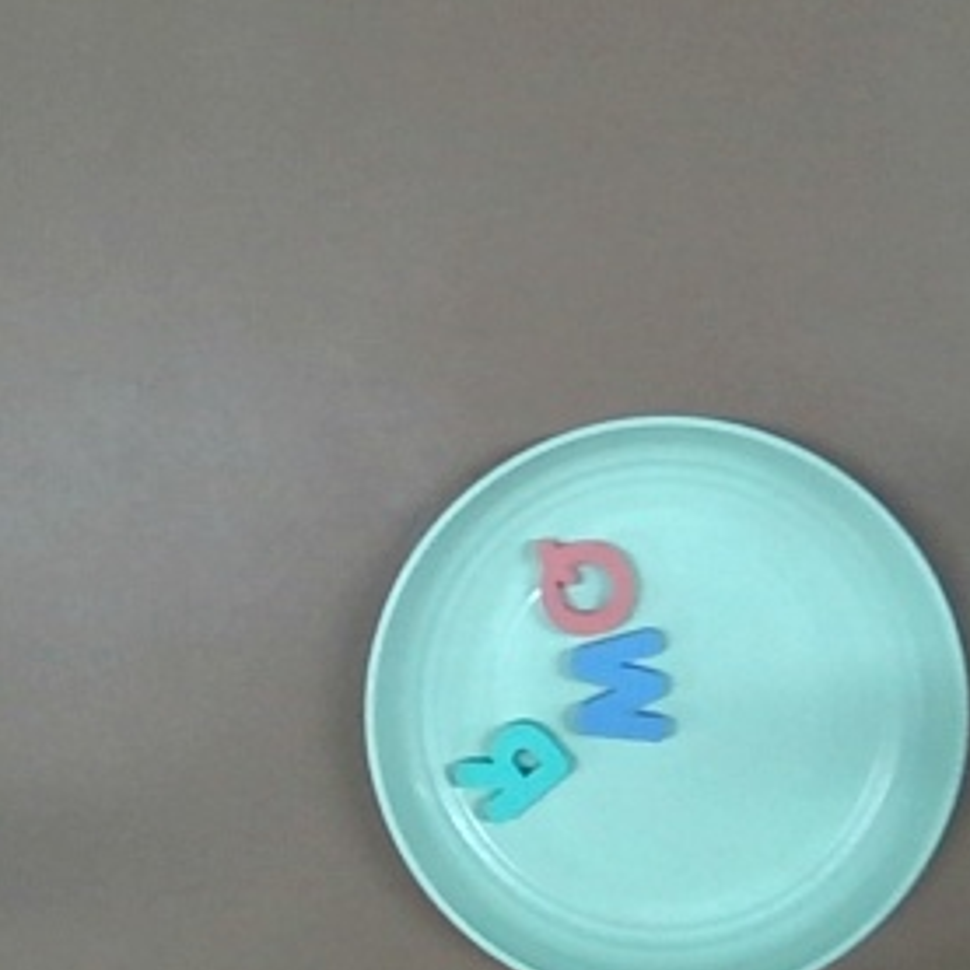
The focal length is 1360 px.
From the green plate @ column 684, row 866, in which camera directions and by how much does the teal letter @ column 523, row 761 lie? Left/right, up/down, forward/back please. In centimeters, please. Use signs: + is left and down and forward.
5.6, -3.7, -0.3
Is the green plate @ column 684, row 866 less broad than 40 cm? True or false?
true
